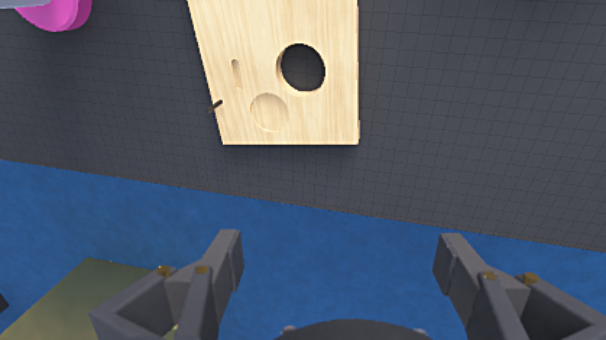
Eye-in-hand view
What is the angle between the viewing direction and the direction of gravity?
~31 deg
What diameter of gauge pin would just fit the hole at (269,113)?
~4 cm
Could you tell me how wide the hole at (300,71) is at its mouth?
~5 cm
